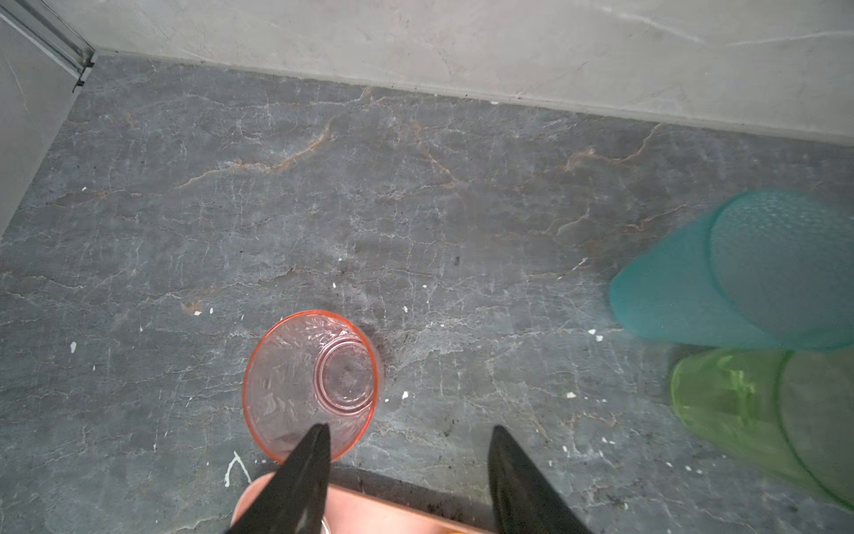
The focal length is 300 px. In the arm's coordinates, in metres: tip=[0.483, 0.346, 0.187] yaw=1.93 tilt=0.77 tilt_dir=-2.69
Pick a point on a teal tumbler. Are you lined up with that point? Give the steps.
Teal tumbler: pixel (745, 281)
Going straight down, the gripper lands at: (422, 392)
Error right in the image ~ 0.169 m
Error up in the image ~ 0.057 m
Image right, in the arm's axes = (cos(yaw), sin(yaw)) = (cos(1.93), sin(1.93)) = (-0.352, 0.936)
Image up, in the arm's axes = (-sin(yaw), cos(yaw)) = (-0.936, -0.352)
Move = error right * image right + error up * image up = 0.169 * (-0.352, 0.936) + 0.057 * (-0.936, -0.352) = (-0.113, 0.138) m
Target = tip + move = (0.483, 0.346) + (-0.113, 0.138) = (0.370, 0.484) m
Distance to move = sqrt((-0.113)**2 + 0.138**2) = 0.178 m
Lined up (within 0.02 m)? 0.178 >= 0.02, so no
